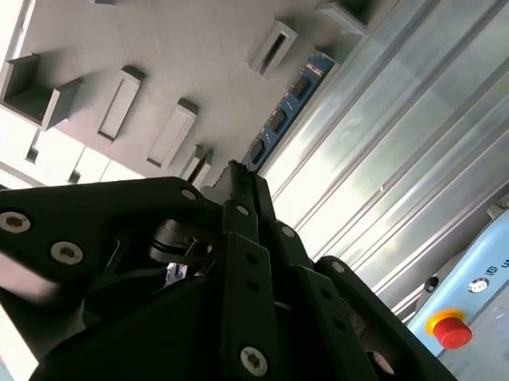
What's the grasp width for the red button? 3 cm.
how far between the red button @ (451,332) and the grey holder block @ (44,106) 39 cm.
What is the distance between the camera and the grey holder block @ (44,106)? 27 cm.
